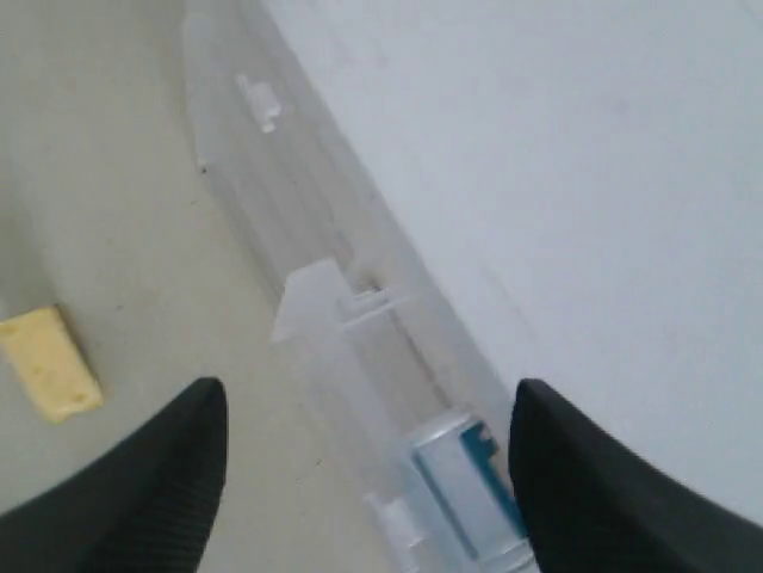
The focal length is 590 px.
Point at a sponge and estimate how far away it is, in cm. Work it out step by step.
Position in the image: (41, 349)
Endpoints: (23, 316), (75, 413)
Span in pixels = sqrt((75 - 23)**2 + (413 - 316)**2) = 110 px
Physical span ~ 6.6 cm
Distance = focal length * physical span / span in pixels = 590 * 6.6 / 110 = 35.4 cm
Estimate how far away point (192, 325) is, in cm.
40.0
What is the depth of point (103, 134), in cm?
44.3
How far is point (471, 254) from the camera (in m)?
0.19
